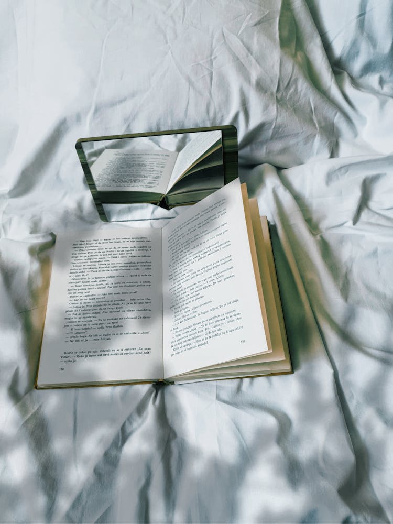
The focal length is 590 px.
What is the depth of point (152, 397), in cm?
60.4
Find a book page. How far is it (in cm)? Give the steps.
Location: (209, 285)
Edges: (206, 366), (216, 191)
Size in the image = √((216 - 206)² + (366 - 191)²) = 175 px
True size ≈ 18.4 cm
Distance = focal length × true size / size in the image = 590 × 18.4 / 175 = 62.0 cm
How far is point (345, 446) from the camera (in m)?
0.54
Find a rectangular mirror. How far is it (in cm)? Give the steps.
Location: (157, 166)
Edges: (86, 176), (236, 157)
Size in the image = √((236 - 86)² + (176 - 157)²) = 151 px
True size ≈ 18.4 cm
Distance = focal length × true size / size in the image = 590 × 18.4 / 151 = 71.9 cm
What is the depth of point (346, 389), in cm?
58.3
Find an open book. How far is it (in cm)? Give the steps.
Location: (166, 301)
Edges: (44, 332), (275, 273)
Size in the image = √((275 - 44)² + (332 - 273)²) = 238 px
True size ≈ 25.6 cm
Distance = focal length × true size / size in the image = 590 × 25.6 / 238 = 63.5 cm
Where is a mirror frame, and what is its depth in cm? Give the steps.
Location: (105, 196)
Edges: (84, 174), (237, 144)
Size in the image = √((237 - 84)² + (174 - 144)²) = 156 px
True size ≈ 19.1 cm
Distance = focal length × true size / size in the image = 590 × 19.1 / 156 = 72.2 cm
